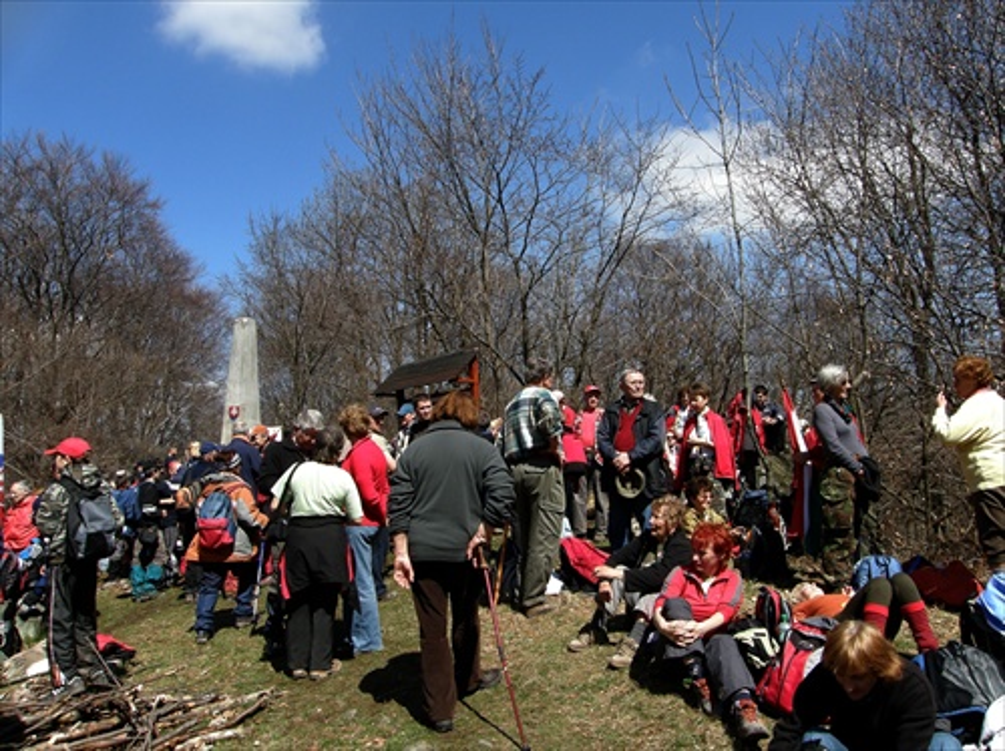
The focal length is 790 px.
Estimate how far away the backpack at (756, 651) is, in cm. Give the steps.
Edge pixels: (745, 628), (766, 668)
Real span ≈ 27.0 cm
Span in pixels = √((766 − 745)² + (668 − 628)²) = 45 px
Depth = focal length × real span / span in pixels = 790 × 27.0 / 45 = 474.0 cm
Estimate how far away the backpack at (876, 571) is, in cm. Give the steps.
Edge pixels: (851, 582), (901, 564)
Real span ≈ 35.2 cm
Span in pixels = √((901 − 851)² + (582 − 564)²) = 53 px
Depth = focal length × real span / span in pixels = 790 × 35.2 / 53 = 524.7 cm
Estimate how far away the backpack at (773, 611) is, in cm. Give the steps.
Edge pixels: (772, 586), (772, 638)
Real span ≈ 32.8 cm
Span in pixels = 638 − 586 = 52 px
Depth = focal length × real span / span in pixels = 790 × 32.8 / 52 = 498.3 cm
